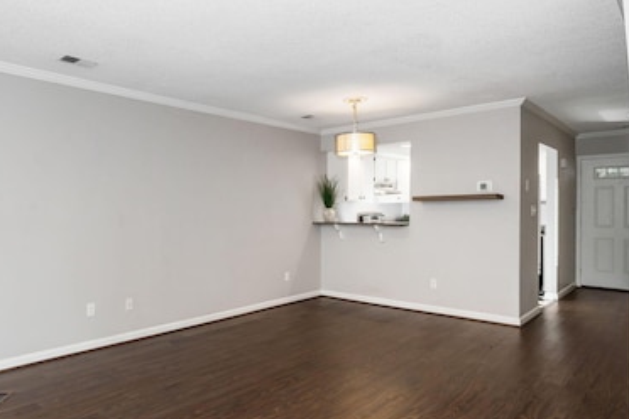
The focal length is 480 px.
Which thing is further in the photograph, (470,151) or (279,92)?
(470,151)

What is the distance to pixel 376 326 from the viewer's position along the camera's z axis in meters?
5.39

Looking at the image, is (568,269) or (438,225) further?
(568,269)

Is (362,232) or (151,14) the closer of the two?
(151,14)

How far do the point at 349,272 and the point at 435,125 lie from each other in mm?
2257

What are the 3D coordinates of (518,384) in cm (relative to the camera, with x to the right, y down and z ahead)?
(146, 130, 379)

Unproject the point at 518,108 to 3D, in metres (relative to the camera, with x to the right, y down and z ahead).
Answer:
(2.14, -1.08, 5.67)

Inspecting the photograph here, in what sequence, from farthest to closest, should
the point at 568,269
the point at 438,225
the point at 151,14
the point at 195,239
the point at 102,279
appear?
the point at 568,269, the point at 438,225, the point at 195,239, the point at 102,279, the point at 151,14

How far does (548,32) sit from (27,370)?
4.59m

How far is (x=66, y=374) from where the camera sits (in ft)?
11.3

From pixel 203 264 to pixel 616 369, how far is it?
384 cm

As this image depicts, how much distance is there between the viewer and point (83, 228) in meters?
4.01

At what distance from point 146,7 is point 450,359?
3668 millimetres

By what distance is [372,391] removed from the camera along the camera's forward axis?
137 inches

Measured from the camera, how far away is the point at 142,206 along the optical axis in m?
4.55

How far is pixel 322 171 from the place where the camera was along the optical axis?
7180 mm

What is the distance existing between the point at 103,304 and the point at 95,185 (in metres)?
1.13

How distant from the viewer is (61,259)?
383 centimetres

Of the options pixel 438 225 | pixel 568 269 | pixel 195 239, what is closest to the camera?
pixel 195 239

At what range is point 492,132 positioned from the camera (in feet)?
19.1

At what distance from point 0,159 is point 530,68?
4455 mm

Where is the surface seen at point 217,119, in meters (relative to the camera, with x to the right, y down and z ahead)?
(-1.16, -1.05, 5.48)

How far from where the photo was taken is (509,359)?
443 centimetres
